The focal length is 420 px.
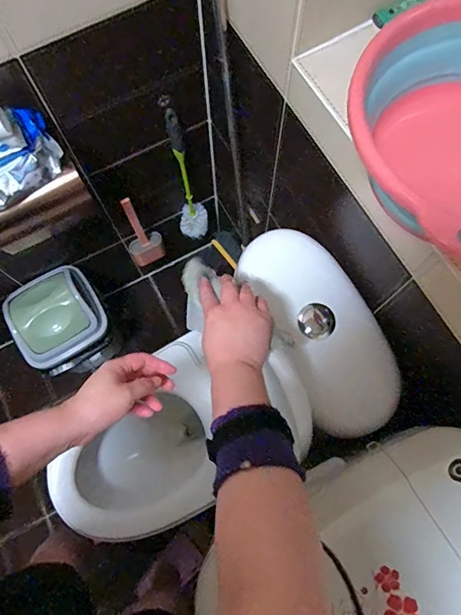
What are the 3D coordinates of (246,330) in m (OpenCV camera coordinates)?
(0.017, 0.027, 0.473)

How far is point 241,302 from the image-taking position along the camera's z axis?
507 mm

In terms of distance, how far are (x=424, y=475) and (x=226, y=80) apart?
2.081ft

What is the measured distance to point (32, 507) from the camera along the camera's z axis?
1.169 meters

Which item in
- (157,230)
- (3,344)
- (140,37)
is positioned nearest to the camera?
(140,37)

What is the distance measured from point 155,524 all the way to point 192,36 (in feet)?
3.046

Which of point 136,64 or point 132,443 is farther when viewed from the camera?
point 132,443

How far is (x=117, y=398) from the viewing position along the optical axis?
42.7 cm

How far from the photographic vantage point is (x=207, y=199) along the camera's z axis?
1149 millimetres

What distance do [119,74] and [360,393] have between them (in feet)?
2.191

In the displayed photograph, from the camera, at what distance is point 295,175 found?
73.3 centimetres

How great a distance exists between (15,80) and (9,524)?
114.0cm

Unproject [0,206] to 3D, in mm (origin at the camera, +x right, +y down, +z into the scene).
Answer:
(-386, -168, 699)

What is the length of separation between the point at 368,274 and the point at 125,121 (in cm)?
54.5

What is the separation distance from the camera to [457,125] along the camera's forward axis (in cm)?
50.2

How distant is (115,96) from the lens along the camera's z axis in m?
0.774

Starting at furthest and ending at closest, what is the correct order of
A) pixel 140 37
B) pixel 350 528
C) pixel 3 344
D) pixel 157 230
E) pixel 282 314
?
1. pixel 3 344
2. pixel 157 230
3. pixel 140 37
4. pixel 282 314
5. pixel 350 528

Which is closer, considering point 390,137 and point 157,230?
point 390,137

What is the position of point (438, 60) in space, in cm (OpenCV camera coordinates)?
(20.6, -24.5, 43.4)

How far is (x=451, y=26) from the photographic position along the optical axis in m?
0.414

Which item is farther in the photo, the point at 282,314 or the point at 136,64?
the point at 136,64

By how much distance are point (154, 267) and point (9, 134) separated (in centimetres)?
79.3

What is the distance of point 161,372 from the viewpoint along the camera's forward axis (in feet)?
1.658
